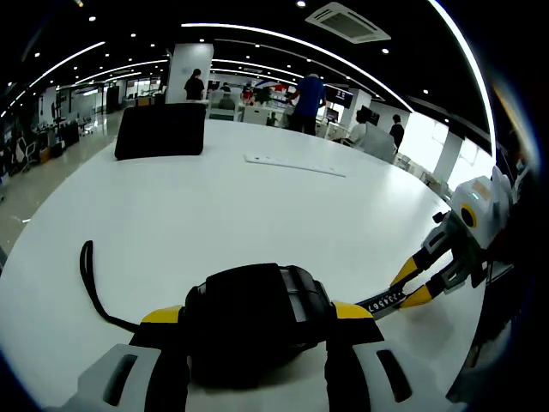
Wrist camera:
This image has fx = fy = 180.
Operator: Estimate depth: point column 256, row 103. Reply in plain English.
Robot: I'd say 2.91 meters.
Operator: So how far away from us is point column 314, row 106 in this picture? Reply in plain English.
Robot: 2.32 meters from the camera.
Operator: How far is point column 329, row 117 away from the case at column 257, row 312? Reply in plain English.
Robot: Estimated: 4.26 meters.
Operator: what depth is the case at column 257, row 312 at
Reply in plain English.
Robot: I'd estimate 0.06 meters.
